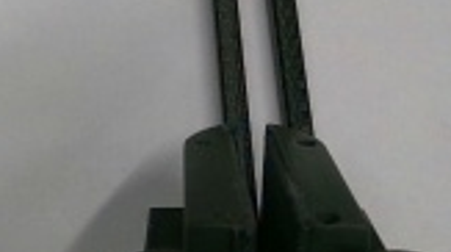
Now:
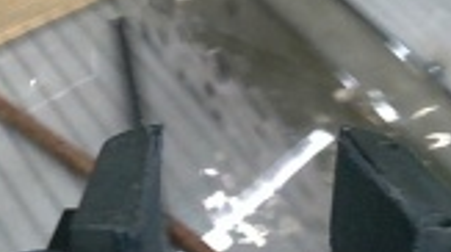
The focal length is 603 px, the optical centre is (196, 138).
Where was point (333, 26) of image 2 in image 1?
out of view
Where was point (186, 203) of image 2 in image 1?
out of view
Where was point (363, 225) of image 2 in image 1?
on the gripper
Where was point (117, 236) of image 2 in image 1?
on the gripper
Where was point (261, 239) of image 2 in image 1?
out of view
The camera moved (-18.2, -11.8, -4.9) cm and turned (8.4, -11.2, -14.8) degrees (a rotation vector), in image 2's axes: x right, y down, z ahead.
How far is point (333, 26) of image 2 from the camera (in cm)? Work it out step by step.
Match in image 1: out of view, so can't triangulate
Depth by eye ≈ 17.7 cm
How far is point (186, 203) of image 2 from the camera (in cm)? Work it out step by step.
Match in image 1: out of view, so can't triangulate
Depth by eye ≈ 21.8 cm
